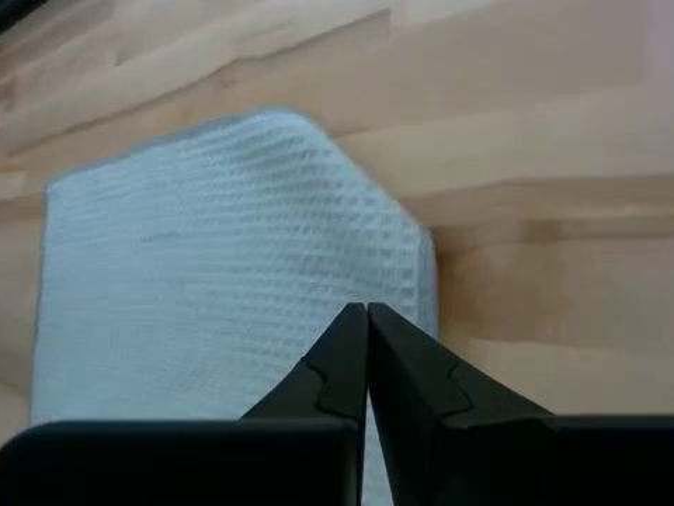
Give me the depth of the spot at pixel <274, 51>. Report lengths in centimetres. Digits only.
24.6
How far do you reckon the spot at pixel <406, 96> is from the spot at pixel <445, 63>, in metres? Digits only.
0.020
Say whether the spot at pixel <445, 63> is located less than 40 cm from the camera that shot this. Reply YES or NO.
YES
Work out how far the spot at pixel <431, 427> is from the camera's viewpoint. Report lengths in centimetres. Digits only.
6.1
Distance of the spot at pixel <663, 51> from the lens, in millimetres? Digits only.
148
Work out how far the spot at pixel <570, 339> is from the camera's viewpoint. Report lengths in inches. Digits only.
6.1
